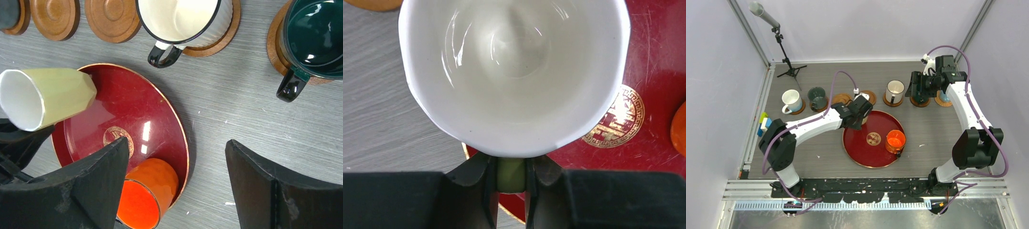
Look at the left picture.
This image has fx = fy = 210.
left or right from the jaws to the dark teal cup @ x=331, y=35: right
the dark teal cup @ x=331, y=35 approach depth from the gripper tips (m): 0.141
